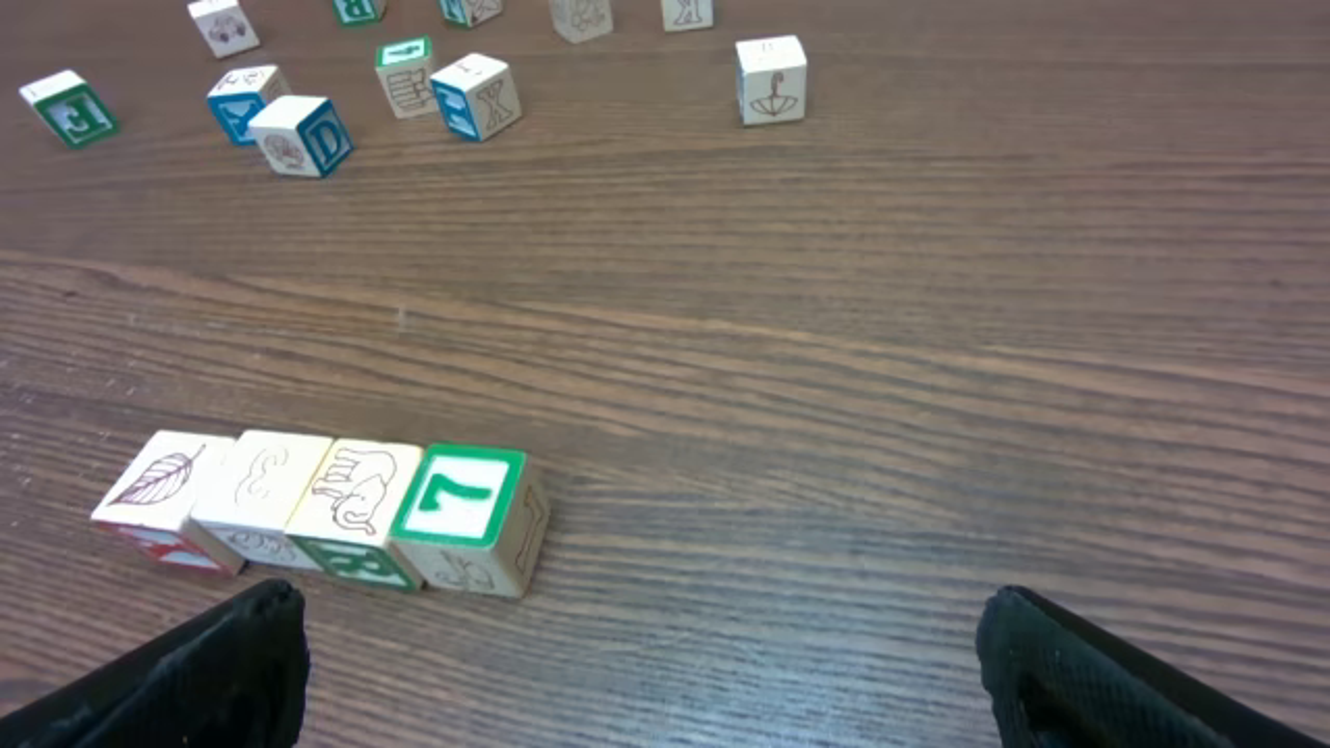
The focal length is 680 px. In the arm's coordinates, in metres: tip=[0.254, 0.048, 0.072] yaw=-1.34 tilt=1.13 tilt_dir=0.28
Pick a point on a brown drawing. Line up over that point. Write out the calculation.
Brown drawing: at (163, 478)
Spot straight below the gripper: (691, 745)
Offset right in the picture ≈ -0.148 m
Offset up in the picture ≈ 0.064 m
Picture right, in the arm's axes = (cos(yaw), sin(yaw)) = (cos(-1.34), sin(-1.34)) = (0.229, -0.973)
Picture up, in the arm's axes = (-sin(yaw), cos(yaw)) = (0.973, 0.229)
Move = offset right × picture right + offset up × picture up = -0.148 × (0.229, -0.973) + 0.064 × (0.973, 0.229) = (0.028, 0.159) m
Target = tip + move = (0.254, 0.048) + (0.028, 0.159) = (0.282, 0.207) m
Length of the move = √(0.028² + 0.159²) = 0.161 m
Lined up before the move (within 0.02 m)? 0.161 ≥ 0.02, so no
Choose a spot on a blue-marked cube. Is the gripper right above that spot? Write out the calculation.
Blue-marked cube: at (298, 127)
Spot straight below the gripper: (691, 745)
Offset right in the picture ≈ -0.186 m
Offset up in the picture ≈ 0.266 m
Picture right, in the arm's axes = (cos(yaw), sin(yaw)) = (cos(-1.34), sin(-1.34)) = (0.229, -0.973)
Picture up, in the arm's axes = (-sin(yaw), cos(yaw)) = (0.973, 0.229)
Move = offset right × picture right + offset up × picture up = -0.186 × (0.229, -0.973) + 0.266 × (0.973, 0.229) = (0.216, 0.242) m
Target = tip + move = (0.254, 0.048) + (0.216, 0.242) = (0.470, 0.290) m
Length of the move = √(0.216² + 0.242²) = 0.324 m
Lined up (within 0.02 m)? 0.324 ≥ 0.02, so no
